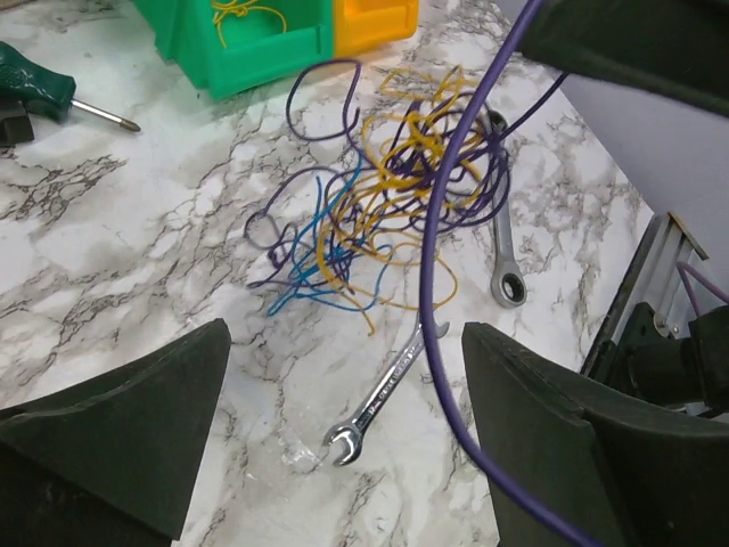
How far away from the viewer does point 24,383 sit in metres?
0.224

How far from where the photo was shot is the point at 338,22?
35.8 centimetres

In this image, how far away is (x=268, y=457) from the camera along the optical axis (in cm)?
27.0

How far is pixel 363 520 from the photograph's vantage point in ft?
0.940

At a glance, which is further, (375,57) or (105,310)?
(375,57)

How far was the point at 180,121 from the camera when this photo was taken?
0.314m

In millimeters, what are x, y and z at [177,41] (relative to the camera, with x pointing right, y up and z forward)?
(-132, 164, 306)

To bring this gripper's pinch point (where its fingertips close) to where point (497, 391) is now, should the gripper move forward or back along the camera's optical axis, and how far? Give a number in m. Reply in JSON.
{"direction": "back", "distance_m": 0.035}

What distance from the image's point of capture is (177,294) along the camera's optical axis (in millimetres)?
275

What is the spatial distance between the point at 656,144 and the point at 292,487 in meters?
0.638

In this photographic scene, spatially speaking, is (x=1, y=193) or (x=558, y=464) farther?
(x=1, y=193)

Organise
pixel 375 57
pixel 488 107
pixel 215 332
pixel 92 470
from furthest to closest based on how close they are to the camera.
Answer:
pixel 488 107 → pixel 375 57 → pixel 215 332 → pixel 92 470

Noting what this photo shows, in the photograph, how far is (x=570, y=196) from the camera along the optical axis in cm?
53.8

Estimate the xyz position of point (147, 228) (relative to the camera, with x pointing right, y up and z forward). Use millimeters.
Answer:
(-139, 32, 279)

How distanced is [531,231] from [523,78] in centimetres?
23.7

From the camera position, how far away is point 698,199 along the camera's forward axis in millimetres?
615

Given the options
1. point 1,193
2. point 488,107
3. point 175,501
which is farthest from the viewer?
point 488,107

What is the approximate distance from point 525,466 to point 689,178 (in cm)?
68.0

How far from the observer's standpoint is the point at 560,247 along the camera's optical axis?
49.3 cm

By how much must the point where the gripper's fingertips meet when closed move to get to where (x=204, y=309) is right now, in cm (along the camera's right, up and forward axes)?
(-9.6, 0.0, 13.1)

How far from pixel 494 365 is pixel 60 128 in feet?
0.971

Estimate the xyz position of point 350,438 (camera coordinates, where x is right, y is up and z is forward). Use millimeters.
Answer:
(-12, -106, 296)

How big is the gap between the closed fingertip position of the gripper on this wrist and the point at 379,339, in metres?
0.191

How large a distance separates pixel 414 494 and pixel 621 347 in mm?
304

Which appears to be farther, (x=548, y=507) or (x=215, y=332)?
(x=215, y=332)

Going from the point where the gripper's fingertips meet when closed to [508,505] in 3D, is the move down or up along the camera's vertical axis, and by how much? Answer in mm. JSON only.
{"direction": "down", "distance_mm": 35}
